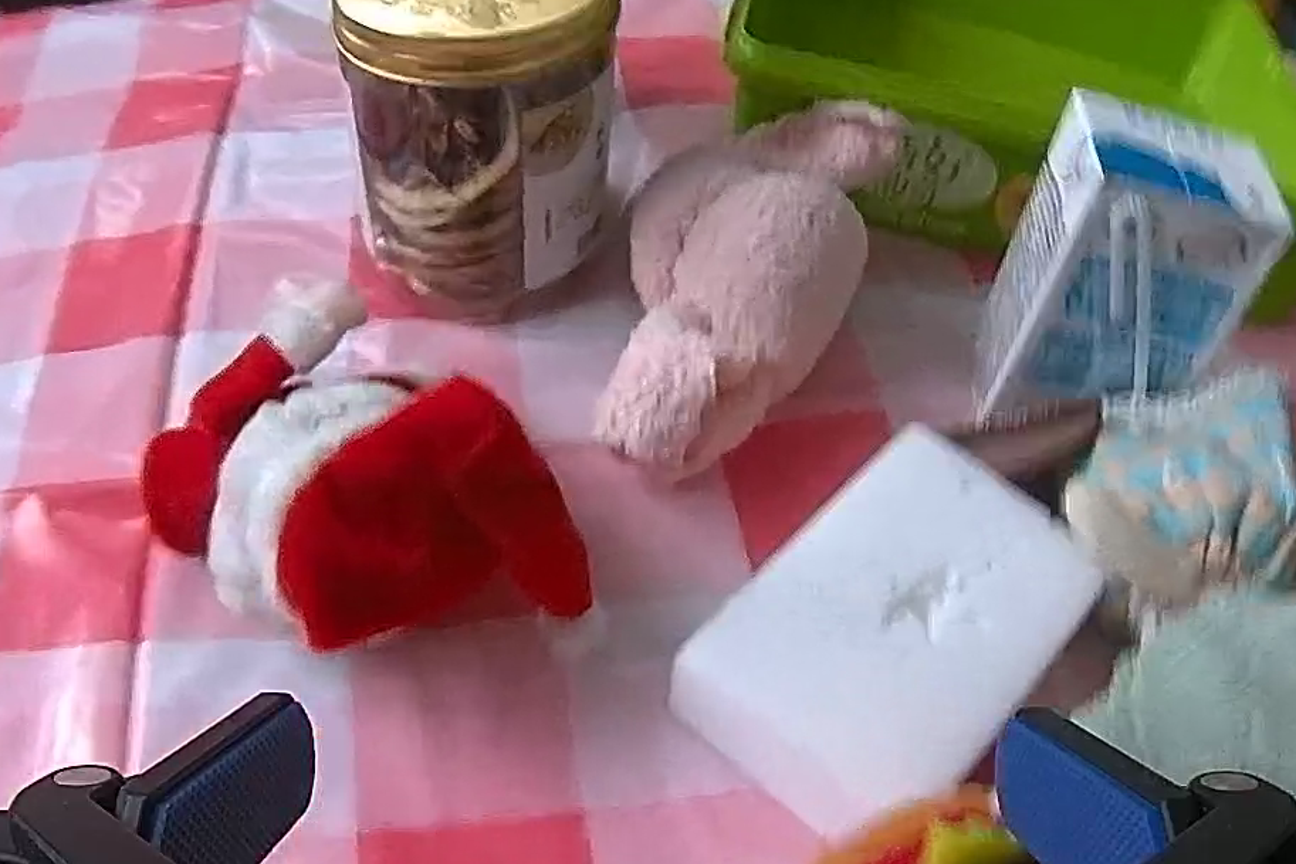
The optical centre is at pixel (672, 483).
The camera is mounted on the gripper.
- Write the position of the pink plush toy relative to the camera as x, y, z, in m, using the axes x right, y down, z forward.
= (0.024, -0.066, 0.289)
